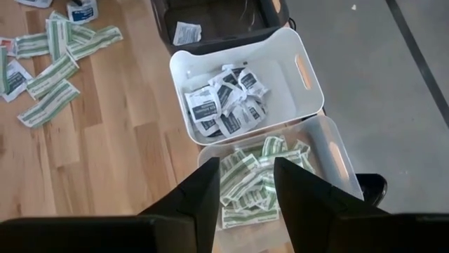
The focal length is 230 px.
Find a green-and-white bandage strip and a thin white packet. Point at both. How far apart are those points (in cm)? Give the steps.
Green-and-white bandage strip: at (44, 111), depth ≈ 35.3 cm
Thin white packet: at (203, 101), depth ≈ 35.1 cm
Difference across the image ≈ 25.2 cm
Depth difference = 35.3 − 35.1 = 0.2 cm
Straight-line distance = √(difference across the image² + depth difference²) = √(25.2² + 0.2²) = 25.2 cm
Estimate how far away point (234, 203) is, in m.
0.332
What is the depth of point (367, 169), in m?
1.258
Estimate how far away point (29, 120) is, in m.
0.347
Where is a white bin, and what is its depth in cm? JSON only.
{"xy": [276, 58], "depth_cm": 39.4}
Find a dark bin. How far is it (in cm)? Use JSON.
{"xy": [239, 22], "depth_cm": 42.1}
